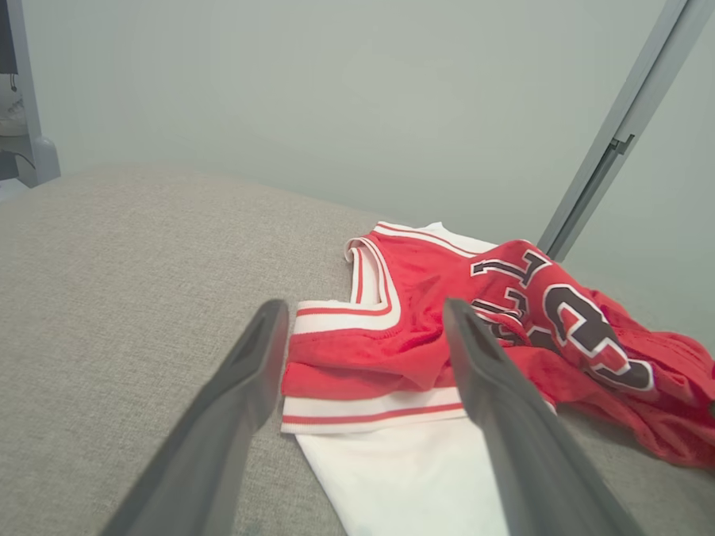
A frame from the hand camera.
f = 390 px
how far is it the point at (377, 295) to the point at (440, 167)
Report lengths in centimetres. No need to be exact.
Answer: 44 cm
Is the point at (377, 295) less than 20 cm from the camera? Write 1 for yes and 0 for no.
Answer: 0
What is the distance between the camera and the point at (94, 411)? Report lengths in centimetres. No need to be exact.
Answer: 18 cm
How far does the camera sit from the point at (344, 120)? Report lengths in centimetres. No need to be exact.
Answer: 64 cm
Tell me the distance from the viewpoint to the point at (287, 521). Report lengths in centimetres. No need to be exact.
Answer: 16 cm
